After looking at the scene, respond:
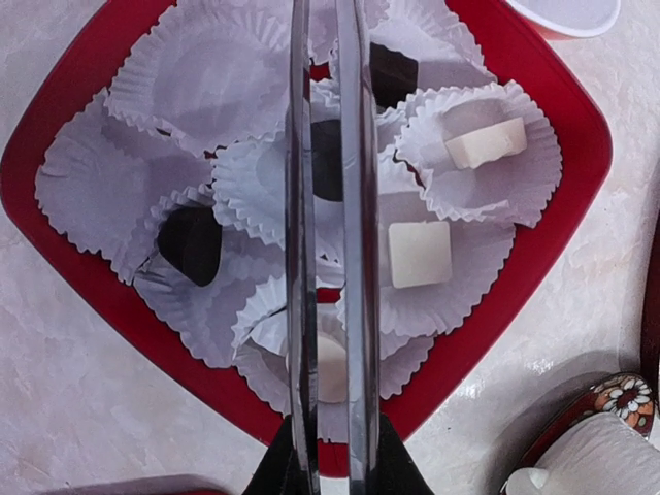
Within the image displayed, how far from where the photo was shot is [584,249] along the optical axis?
182mm

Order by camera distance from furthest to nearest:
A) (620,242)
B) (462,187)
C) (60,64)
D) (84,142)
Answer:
(620,242)
(462,187)
(84,142)
(60,64)

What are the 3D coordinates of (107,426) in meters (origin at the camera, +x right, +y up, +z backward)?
(-0.128, -0.102, -0.165)

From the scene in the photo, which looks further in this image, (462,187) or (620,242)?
(620,242)

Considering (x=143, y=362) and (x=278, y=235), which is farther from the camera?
(x=143, y=362)

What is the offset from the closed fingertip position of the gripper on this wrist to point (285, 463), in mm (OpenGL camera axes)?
(-11, 5, 27)

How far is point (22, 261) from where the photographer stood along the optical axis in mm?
150

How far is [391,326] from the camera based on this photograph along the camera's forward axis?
0.480ft

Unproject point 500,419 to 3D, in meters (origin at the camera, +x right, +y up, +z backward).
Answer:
(0.103, -0.103, -0.188)

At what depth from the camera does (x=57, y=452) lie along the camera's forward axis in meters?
0.163

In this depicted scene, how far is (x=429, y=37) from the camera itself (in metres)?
0.149

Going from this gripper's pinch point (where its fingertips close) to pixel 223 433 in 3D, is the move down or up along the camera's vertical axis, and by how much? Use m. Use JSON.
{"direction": "down", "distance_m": 0.048}

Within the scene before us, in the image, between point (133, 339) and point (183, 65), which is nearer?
point (133, 339)

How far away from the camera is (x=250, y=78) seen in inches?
5.81

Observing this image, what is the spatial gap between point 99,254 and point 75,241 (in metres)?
0.014

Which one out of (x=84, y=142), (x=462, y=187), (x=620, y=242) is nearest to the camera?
(x=84, y=142)

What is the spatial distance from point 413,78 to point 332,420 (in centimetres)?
15.0

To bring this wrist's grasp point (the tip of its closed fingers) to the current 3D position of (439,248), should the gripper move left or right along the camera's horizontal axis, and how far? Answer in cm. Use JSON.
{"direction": "right", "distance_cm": 4.5}

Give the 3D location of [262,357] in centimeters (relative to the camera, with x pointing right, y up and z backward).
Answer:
(-2.9, -4.6, -14.9)

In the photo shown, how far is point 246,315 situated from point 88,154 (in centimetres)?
10.0

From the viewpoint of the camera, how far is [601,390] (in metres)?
0.182

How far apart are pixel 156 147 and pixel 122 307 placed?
7.3cm

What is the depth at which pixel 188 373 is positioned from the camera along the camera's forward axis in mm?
116

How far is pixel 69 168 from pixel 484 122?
183mm

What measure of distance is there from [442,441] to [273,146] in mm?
182

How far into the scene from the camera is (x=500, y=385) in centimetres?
18.5

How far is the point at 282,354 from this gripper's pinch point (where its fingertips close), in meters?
0.060
